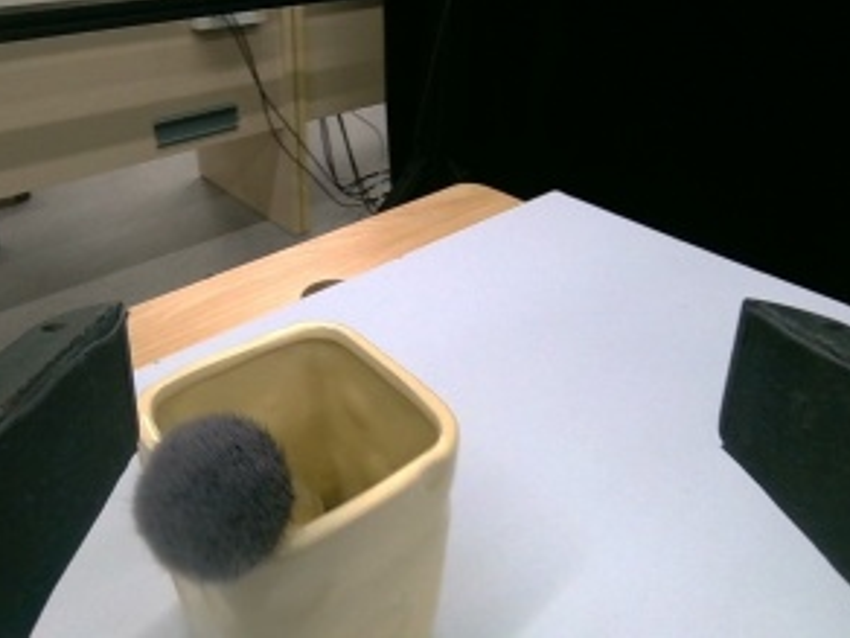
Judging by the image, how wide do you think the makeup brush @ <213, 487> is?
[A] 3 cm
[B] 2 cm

[A] 3 cm

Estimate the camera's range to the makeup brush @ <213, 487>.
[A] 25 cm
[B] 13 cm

[B] 13 cm

